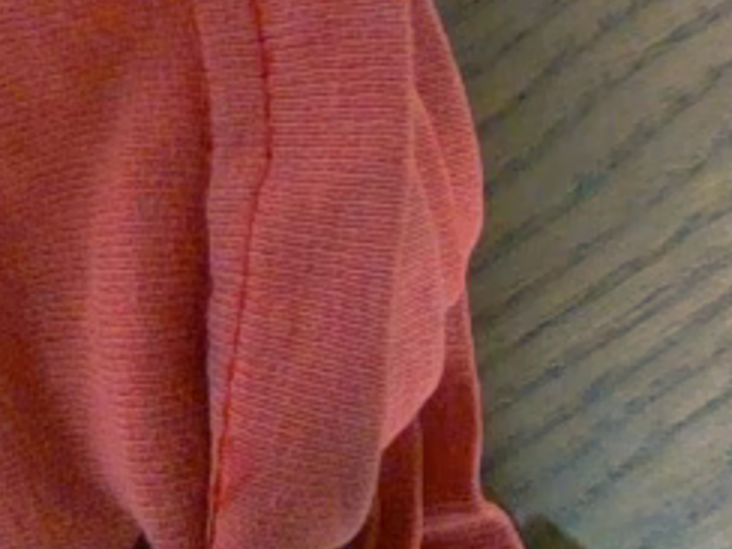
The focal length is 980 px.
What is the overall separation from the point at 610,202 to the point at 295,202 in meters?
0.035

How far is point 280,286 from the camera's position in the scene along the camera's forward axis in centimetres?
8.4

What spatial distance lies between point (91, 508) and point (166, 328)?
0.020 metres

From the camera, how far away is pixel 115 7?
0.083 metres

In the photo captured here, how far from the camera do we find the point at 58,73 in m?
0.083

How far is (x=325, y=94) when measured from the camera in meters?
0.082

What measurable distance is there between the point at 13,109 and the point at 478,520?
6.0 cm

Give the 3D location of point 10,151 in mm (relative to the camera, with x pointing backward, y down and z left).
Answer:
(-83, -11, 32)

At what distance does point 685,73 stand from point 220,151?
0.048 m

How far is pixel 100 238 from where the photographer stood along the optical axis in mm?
84

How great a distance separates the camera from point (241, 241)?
0.274 feet

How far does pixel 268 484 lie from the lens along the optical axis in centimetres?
8.5

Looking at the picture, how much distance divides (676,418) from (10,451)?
0.067 metres

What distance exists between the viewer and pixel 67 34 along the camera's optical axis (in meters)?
0.083

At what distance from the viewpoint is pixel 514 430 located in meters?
0.103

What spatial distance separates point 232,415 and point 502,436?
0.031m

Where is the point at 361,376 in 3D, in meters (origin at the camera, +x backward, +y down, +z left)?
(-0.086, 0.009, 0.001)

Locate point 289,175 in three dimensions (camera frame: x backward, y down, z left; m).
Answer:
(-0.083, -0.008, 0.007)
